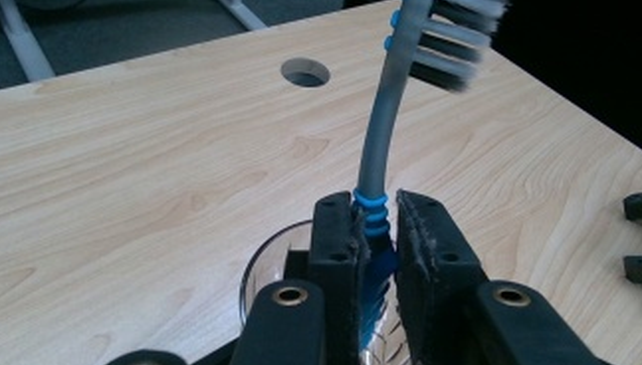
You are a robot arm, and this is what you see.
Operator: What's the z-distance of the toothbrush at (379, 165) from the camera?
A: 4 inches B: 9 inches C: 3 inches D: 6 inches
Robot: A
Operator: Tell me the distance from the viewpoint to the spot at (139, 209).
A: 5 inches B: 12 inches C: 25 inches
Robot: B
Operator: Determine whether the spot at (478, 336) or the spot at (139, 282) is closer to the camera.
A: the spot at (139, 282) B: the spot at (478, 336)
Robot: B
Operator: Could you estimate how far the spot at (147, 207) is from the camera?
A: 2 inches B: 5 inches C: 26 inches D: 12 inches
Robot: D
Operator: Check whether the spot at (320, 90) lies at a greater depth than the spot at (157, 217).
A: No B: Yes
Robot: B
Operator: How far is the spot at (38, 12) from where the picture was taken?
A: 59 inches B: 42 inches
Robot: A
